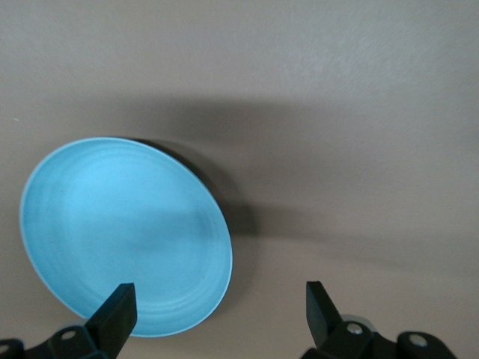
jaws-to-light blue plate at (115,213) translation (m; use signs: + is right and down and forward): (-0.109, -0.015, 0.117)
